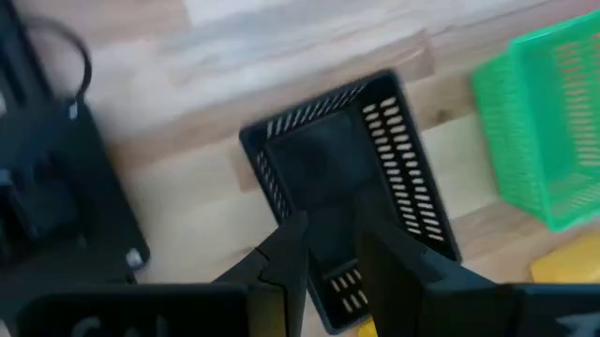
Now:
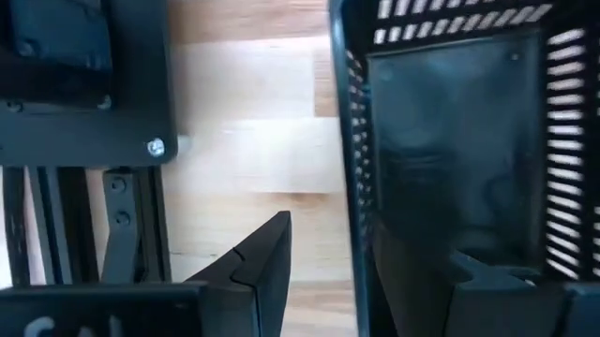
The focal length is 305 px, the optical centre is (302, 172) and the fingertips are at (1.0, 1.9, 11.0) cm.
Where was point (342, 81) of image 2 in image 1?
[257, 167]
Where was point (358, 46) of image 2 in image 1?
[259, 144]
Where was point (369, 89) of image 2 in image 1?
[272, 162]
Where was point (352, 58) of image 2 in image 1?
[257, 151]
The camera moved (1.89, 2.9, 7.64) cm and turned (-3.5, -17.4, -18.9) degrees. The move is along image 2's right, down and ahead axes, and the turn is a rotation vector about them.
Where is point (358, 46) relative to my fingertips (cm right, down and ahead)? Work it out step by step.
Same point in image 1: (259, 144)
Lens distortion: small
Without the rotation = (259, 144) rotated by (3.5, 17.4, 18.9) degrees = (366, 128)
Disparity in y = 128 − 46 = 82 px
Pixels from centre = 128 − 172 = -44 px
Depth = (focal length × move down − pixels from centre × move ahead) / disparity = (305 × 2.9 − (-44) × 7.64) / 82 = (884.5 − (-336.16)) / 82 = 1220.66 / 82 = 14.9 cm
Right of the camera = (x − centre x) × depth / focal length = (358 − 302) × 14.9 / 305 = 2.7 cm
Down from the camera = (y − centre y) × depth / focal length = (46 − 172) × 14.9 / 305 = -6.2 cm
Offset = (right, down, depth) − fingertips = (2.7, -6.2, 14.9) − (1.0, 1.9, 11.0) = (1.7, -8.1, 3.9) cm
If I closed now, would that point be between the fingertips? no
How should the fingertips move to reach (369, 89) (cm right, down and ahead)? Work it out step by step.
Same point in image 1: (272, 162)
Lens distortion: small
Without the rotation = (272, 162) rotated by (3.5, 17.4, 18.9) degrees = (372, 149)
Disparity in y = 149 − 89 = 60 px
Pixels from centre = 149 − 172 = -23 px
Depth = (focal length × move down − pixels from centre × move ahead) / disparity = (305 × 2.9 − (-23) × 7.64) / 60 = (884.5 − (-175.72)) / 60 = 1060.22 / 60 = 17.7 cm
Right of the camera = (x − centre x) × depth / focal length = (369 − 302) × 17.7 / 305 = 3.9 cm
Down from the camera = (y − centre y) × depth / focal length = (89 − 172) × 17.7 / 305 = -4.8 cm
Offset = (right, down, depth) − fingertips = (3.9, -4.8, 17.7) − (1.0, 1.9, 11.0) = (2.9, -6.7, 6.7) cm
If I closed now, would that point be between the fingertips? no
